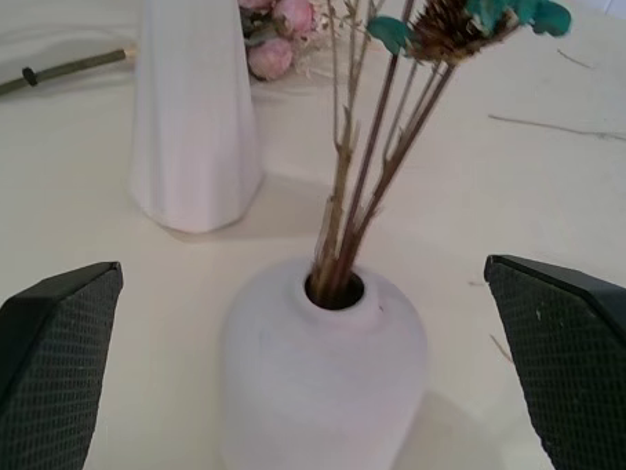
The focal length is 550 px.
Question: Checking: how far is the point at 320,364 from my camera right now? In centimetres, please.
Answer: 16.2 centimetres

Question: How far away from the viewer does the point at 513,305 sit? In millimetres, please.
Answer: 97 millimetres

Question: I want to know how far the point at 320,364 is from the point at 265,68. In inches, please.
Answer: 13.0 inches

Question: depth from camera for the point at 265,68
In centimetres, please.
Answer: 43.8 centimetres

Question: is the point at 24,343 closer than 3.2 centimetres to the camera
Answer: No

